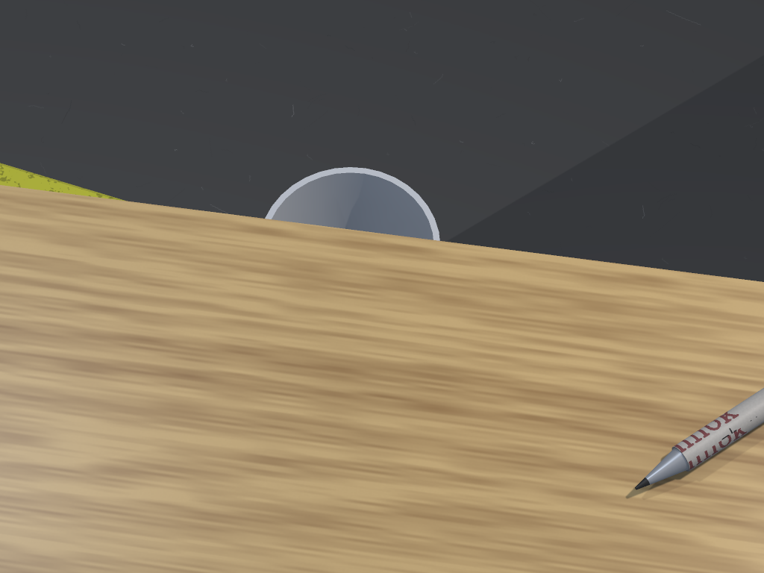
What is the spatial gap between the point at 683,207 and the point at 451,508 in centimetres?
111.1

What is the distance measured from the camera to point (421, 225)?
90.6cm

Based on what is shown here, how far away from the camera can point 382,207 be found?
3.031ft

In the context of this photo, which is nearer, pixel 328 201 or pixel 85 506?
pixel 85 506

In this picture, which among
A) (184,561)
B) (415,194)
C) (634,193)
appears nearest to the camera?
(184,561)

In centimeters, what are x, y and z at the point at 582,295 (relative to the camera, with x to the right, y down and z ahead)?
(7.4, 0.3, 70.4)

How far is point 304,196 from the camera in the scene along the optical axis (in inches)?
35.87

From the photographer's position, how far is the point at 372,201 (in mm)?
923

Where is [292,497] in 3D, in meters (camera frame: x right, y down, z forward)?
(-0.032, 0.074, 0.669)

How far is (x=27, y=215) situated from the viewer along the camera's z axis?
720mm

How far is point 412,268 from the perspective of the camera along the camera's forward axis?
2.326 ft

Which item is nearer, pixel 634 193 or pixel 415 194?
pixel 415 194

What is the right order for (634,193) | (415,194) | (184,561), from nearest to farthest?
(184,561), (415,194), (634,193)

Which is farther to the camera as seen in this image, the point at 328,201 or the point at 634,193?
the point at 634,193

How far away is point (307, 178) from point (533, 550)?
0.30 meters

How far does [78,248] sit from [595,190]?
3.544 ft

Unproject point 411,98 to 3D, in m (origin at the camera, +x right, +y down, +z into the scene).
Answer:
(0.028, -0.177, 1.792)

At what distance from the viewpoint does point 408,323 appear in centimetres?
69.9

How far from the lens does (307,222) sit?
3.043 ft

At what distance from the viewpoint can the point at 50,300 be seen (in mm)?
704

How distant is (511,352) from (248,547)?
0.12m

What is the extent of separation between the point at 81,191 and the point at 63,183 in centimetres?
1.1

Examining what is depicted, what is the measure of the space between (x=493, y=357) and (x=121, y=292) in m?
0.14
